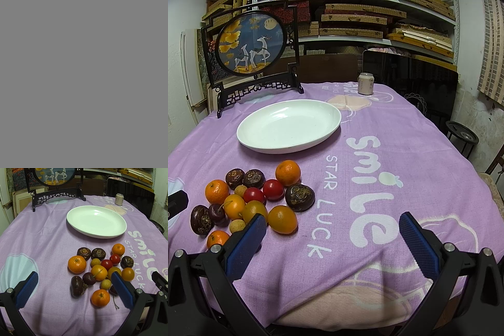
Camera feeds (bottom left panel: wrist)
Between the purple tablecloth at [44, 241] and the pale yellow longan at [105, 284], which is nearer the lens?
the pale yellow longan
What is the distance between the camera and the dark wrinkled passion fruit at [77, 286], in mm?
161 millimetres
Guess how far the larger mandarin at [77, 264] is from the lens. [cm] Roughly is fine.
20 centimetres
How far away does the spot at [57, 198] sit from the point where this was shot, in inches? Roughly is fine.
22 inches
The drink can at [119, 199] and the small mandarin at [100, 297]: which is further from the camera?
the drink can
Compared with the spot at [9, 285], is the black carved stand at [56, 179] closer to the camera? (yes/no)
no
